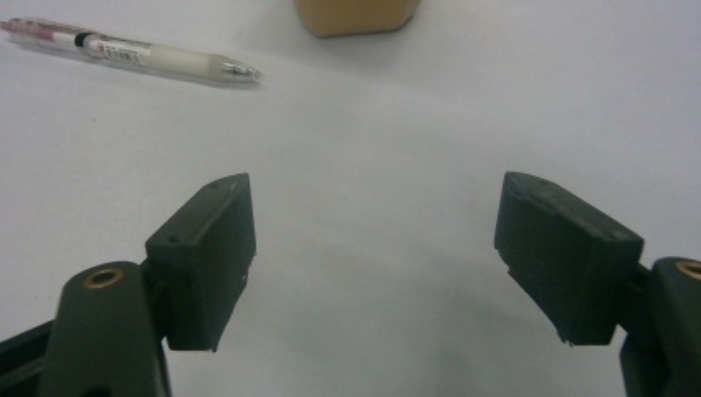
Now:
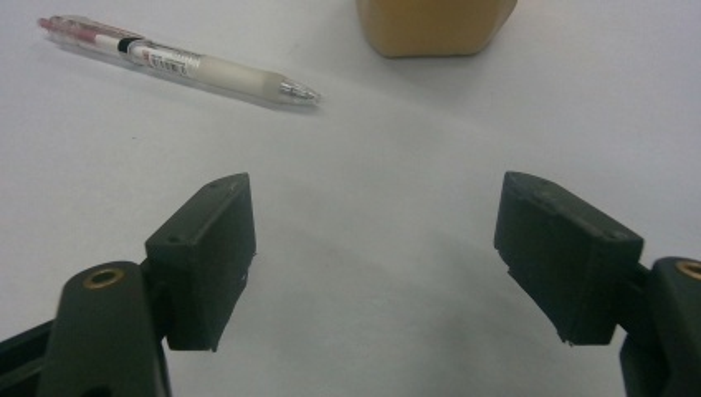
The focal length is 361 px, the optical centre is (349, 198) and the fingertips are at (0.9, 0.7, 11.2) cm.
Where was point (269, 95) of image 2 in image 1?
[214, 75]
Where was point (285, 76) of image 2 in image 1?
[226, 57]
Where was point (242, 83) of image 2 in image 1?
[189, 66]
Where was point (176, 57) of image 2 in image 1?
[128, 47]
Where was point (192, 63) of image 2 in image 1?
[143, 52]
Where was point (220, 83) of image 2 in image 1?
[170, 68]
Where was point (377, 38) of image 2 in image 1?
[310, 21]
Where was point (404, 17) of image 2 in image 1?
out of view
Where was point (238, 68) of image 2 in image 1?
[185, 53]
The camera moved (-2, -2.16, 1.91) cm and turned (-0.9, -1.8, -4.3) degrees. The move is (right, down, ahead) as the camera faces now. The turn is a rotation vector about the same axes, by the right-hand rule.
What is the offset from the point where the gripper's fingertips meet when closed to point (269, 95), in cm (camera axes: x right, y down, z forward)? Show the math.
In image 1: (214, 75)
Lens distortion: small
With the camera's turn undone = (214, 75) rotated by (0.9, 1.8, 4.3) degrees = (236, 61)
Parallax in y = 61 - 95 = -34 px
Pixels from centre = 61 - 198 = -137 px
Depth = (focal length * move down - pixels from centre * move ahead) / parallax = (361 * (-2.16) - (-137) * 1.91) / (-34) = (-779.76 - (-261.67)) / (-34) = -518.09 / (-34) = 15.2 cm
Right of the camera = (x - centre x) * depth / focal length = (269 - 349) * 15.2 / 361 = -3.4 cm
Down from the camera = (y - centre y) * depth / focal length = (95 - 198) * 15.2 / 361 = -4.3 cm
From the fingertips = (right, down, depth) - fingertips = (-3.4, -4.3, 15.2) - (0.9, 0.7, 11.2) = (-4.3, -5.0, 4.0) cm
Is that point where the fingertips would close? no
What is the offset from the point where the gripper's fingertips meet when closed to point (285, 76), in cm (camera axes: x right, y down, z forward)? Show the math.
In image 1: (226, 57)
Lens distortion: small
With the camera's turn undone = (226, 57) rotated by (0.9, 1.8, 4.3) degrees = (249, 43)
Parallax in x = 249 - 285 = -36 px
Pixels from centre = 249 - 349 = -100 px
Depth = (focal length * move right - pixels from centre * move ahead) / parallax = (361 * (-2) - (-100) * 1.91) / (-36) = (-722 - (-191)) / (-36) = -531 / (-36) = 14.8 cm
Right of the camera = (x - centre x) * depth / focal length = (285 - 349) * 14.8 / 361 = -2.6 cm
Down from the camera = (y - centre y) * depth / focal length = (76 - 198) * 14.8 / 361 = -5.0 cm
From the fingertips = (right, down, depth) - fingertips = (-2.6, -5.0, 14.8) - (0.9, 0.7, 11.2) = (-3.5, -5.7, 3.6) cm
Is that point where the fingertips would close? no
